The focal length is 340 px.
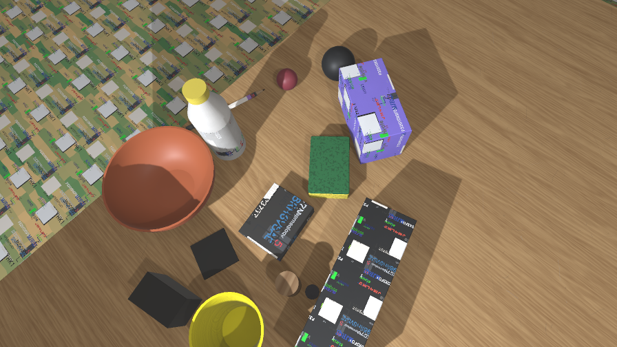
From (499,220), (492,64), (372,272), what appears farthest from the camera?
(492,64)

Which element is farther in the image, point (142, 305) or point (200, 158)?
point (200, 158)

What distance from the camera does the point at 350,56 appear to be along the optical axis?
54.8 centimetres

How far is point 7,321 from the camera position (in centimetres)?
47.5

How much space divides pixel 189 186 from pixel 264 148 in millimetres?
132

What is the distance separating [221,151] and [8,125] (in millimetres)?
1589

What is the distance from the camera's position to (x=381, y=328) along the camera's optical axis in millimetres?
445

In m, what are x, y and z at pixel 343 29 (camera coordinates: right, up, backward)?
(0.065, 0.270, -0.632)

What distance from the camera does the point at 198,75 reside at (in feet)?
5.126

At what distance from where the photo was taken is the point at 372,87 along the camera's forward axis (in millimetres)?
489

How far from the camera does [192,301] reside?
0.439m

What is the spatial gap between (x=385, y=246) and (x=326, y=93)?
28.9 cm

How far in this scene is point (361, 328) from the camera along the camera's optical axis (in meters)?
0.382

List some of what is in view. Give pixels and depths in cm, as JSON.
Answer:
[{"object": "bowl", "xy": [158, 180], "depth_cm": 53.7}, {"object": "box", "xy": [372, 111], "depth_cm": 47.4}, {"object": "coin", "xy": [312, 292], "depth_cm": 46.4}]

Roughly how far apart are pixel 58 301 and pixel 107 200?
16.3 centimetres

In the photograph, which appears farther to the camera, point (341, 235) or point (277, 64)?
point (277, 64)

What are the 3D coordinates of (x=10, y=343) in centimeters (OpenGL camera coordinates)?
(-40.9, -23.4, -46.4)

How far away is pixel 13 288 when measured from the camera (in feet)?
1.612
